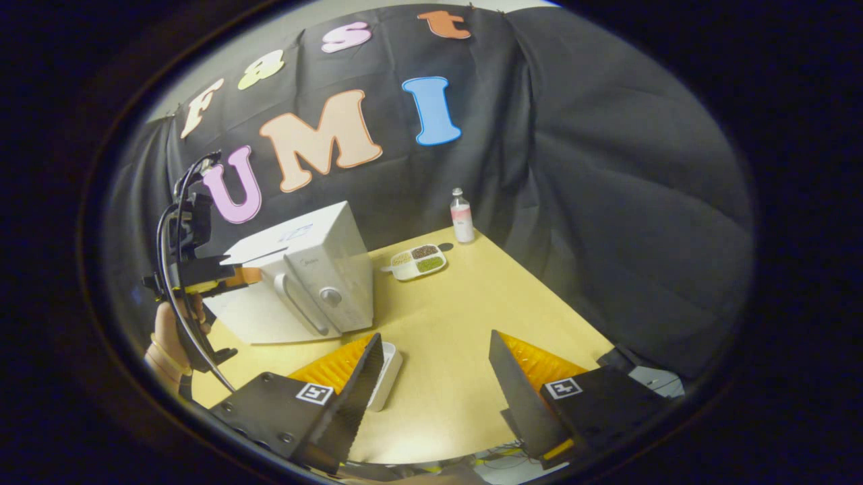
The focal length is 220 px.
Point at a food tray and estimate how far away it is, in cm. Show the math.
Pixel: (419, 261)
Edge pixels: (390, 270), (443, 254)
Size in pixels = √((443 − 390)² + (270 − 254)²) = 55 px
Real size ≈ 16.8 cm
Distance from the camera = focal length × real size / size in pixels = 220 × 16.8 / 55 = 67.2 cm
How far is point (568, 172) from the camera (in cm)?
66.2
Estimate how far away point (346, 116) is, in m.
0.53
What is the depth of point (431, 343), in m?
0.37
